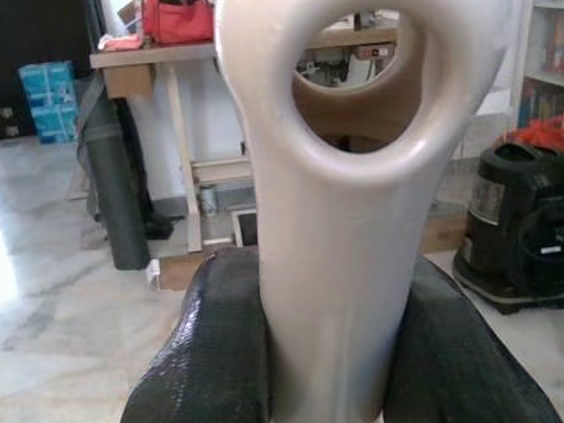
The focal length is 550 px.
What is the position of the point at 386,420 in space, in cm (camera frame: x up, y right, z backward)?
(-3.3, 1.7, -8.4)

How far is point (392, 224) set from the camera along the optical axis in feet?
0.204

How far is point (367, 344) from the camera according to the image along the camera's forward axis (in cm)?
7.2

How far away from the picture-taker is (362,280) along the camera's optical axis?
0.215 feet

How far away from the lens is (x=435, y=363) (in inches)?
2.68

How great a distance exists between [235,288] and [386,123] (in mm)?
32

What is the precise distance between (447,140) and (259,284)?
0.111 feet

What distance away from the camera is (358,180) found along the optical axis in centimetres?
5.8

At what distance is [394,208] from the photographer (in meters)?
0.061

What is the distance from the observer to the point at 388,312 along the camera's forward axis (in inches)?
2.76

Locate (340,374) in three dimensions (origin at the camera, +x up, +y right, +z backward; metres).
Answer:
(-0.023, 0.008, -0.075)

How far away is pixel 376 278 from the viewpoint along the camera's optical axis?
2.59 inches

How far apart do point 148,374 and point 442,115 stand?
47 millimetres

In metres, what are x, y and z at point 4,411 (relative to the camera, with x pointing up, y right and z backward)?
(-0.456, -0.631, -1.205)

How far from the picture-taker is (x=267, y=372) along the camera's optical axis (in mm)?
71
